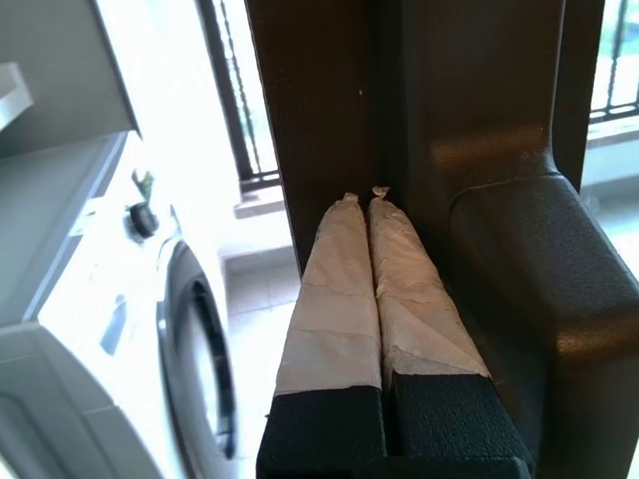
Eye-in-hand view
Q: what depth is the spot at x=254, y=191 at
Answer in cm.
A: roughly 190.4 cm
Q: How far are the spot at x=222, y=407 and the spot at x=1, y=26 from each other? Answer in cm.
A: roughly 86.5 cm
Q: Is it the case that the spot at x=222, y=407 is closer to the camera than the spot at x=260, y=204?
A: yes
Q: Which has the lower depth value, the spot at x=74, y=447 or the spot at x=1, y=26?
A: the spot at x=74, y=447
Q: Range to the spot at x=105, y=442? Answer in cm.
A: roughly 60.0 cm
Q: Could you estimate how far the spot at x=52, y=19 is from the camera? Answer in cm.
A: roughly 94.9 cm
